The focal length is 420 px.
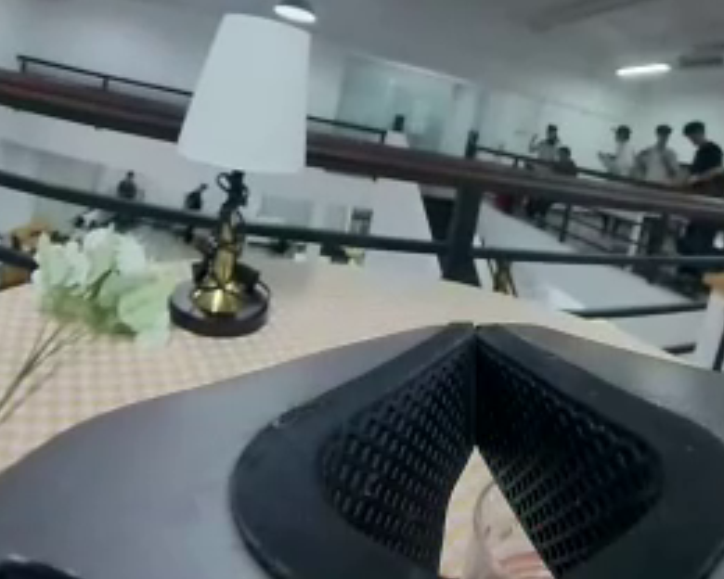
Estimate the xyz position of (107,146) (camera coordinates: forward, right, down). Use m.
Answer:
(4.837, -3.180, -1.495)

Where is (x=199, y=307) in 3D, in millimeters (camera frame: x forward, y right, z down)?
(545, -198, 28)

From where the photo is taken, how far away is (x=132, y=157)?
4.922m

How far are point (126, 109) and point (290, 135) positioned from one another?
561mm

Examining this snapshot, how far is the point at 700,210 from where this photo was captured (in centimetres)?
118.6

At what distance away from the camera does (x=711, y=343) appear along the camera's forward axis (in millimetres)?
1094

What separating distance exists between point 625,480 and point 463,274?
1.028m

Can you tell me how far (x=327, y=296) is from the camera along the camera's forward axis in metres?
0.707

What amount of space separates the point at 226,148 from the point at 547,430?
0.446m

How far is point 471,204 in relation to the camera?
3.293 feet

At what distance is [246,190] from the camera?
1.725ft

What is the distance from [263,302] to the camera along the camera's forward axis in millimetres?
589

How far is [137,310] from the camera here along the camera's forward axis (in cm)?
46.9

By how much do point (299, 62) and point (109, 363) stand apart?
38.1 centimetres

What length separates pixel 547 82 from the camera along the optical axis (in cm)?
462.9

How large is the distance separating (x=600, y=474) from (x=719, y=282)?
139.6 cm

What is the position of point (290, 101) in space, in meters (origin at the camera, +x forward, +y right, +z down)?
(0.460, -0.089, -0.208)

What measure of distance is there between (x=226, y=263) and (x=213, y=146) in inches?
6.22
